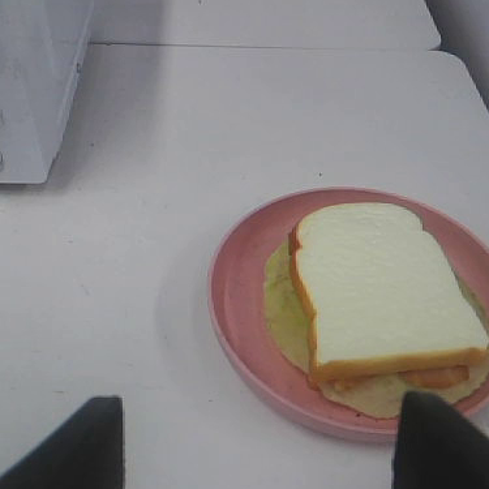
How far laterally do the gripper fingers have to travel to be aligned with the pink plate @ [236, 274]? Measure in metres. Left by 0.010 metres
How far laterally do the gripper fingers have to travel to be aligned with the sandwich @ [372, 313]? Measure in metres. Right by 0.073 metres
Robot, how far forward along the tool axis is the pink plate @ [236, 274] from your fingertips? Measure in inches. 12.8 inches
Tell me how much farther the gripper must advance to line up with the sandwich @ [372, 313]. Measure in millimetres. 256 millimetres
